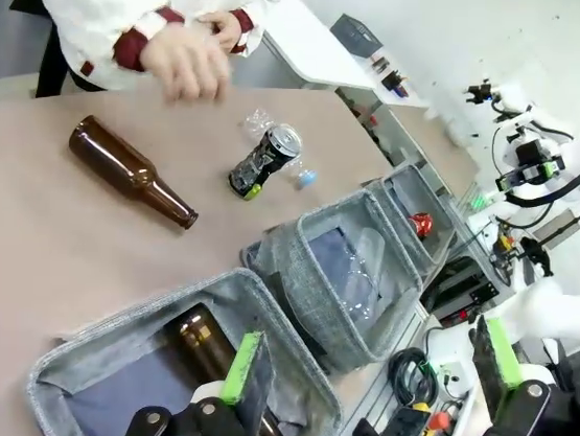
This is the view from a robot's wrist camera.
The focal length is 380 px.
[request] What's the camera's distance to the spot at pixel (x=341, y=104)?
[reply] 112.0 centimeters
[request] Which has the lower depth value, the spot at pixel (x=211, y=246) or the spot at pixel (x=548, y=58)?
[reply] the spot at pixel (x=211, y=246)
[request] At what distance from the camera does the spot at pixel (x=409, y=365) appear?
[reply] 85.3 centimeters
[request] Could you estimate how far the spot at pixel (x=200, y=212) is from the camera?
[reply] 52.6 centimeters
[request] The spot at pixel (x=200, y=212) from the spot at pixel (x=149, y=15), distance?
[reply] 27.5 centimeters
